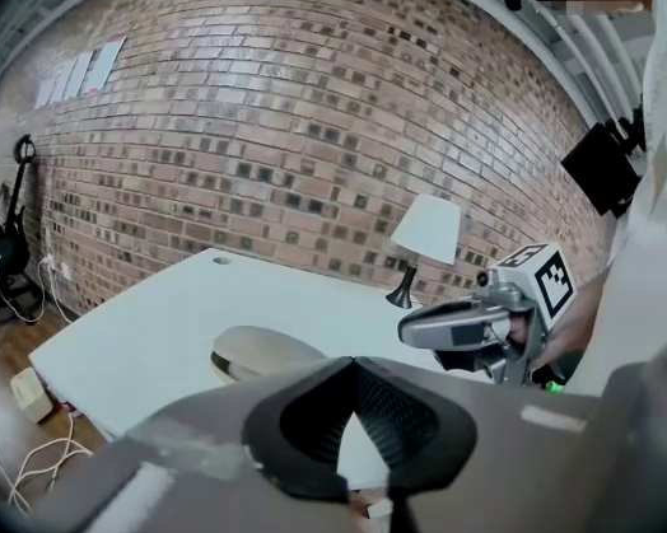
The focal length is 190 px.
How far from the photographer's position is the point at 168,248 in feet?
2.012

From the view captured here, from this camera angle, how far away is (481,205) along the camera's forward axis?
657mm

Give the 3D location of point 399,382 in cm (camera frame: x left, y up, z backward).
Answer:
(-2.9, -5.3, -7.7)

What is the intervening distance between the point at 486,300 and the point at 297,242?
1.880 ft

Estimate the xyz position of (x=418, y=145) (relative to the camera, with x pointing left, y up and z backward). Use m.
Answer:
(-0.299, 0.431, -0.573)

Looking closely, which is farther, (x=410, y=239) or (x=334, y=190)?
(x=334, y=190)

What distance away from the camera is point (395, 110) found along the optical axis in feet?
1.735

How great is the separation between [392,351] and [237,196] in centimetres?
64.3

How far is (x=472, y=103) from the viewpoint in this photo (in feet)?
1.702

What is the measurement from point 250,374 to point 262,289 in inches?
12.28

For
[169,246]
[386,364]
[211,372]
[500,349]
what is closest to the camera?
[386,364]

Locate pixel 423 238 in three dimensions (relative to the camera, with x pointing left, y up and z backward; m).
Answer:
(-0.253, 0.078, -0.505)

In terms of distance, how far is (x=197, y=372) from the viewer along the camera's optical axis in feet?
0.689

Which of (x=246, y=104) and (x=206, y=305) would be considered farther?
(x=246, y=104)

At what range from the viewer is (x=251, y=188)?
583 mm

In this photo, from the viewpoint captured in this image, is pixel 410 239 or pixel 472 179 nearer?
pixel 410 239

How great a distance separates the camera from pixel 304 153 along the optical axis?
0.562 m

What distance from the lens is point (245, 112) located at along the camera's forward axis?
1.641 feet

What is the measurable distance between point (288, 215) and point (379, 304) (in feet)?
1.372

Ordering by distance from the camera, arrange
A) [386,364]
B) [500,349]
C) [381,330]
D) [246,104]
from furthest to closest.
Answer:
[246,104] → [381,330] → [500,349] → [386,364]

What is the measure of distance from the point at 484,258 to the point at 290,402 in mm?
979

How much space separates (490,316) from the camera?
145 millimetres

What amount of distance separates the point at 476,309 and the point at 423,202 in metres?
0.438
